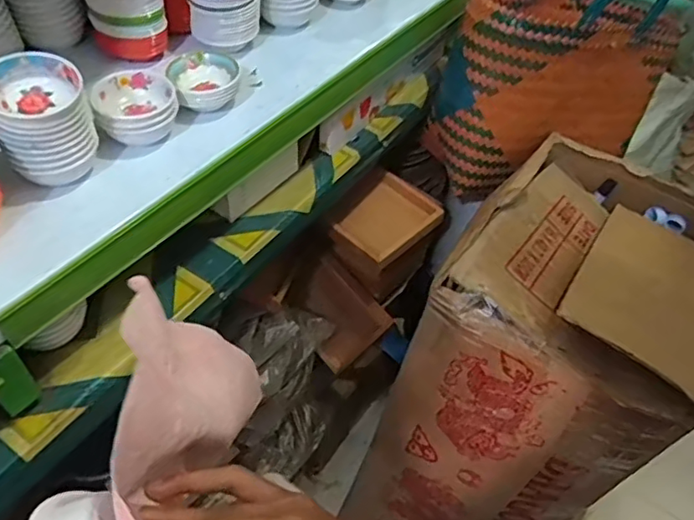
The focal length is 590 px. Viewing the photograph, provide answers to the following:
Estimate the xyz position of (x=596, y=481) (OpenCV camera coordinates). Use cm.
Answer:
(33.8, 30.1, 79.1)

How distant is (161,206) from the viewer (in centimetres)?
62.2

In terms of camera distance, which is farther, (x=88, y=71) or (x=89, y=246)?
(x=88, y=71)

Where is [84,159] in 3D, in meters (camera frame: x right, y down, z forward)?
(-0.273, -0.105, 0.611)

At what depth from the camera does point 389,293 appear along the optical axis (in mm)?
1117

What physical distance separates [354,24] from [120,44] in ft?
1.07

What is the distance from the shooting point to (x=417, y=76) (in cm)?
100.1

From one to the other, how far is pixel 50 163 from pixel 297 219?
336mm

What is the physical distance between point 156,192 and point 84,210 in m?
0.07

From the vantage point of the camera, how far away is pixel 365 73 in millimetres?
842

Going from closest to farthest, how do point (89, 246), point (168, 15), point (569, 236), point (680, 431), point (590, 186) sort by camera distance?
point (89, 246), point (680, 431), point (168, 15), point (569, 236), point (590, 186)

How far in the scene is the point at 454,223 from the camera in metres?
1.22

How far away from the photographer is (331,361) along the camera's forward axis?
1.13m

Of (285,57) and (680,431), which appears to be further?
(285,57)

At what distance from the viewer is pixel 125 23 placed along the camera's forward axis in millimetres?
721

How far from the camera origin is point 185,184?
2.089 ft

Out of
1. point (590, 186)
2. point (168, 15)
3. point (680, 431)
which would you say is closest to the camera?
point (680, 431)

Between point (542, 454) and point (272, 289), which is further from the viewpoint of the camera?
point (272, 289)

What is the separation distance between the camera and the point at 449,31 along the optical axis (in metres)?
1.01

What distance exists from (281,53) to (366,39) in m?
0.12

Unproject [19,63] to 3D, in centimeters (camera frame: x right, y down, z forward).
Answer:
(-31.8, -19.1, 57.0)

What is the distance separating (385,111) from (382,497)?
27.07 inches

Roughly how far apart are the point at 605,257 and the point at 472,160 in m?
0.27
